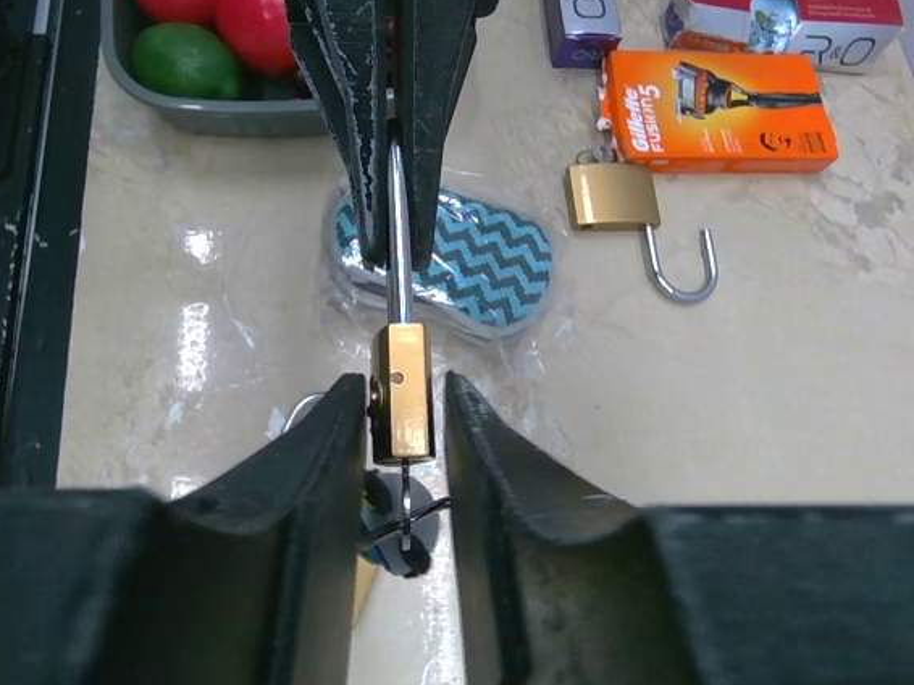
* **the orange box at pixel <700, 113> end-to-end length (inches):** 7.3
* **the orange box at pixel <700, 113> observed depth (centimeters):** 50.0
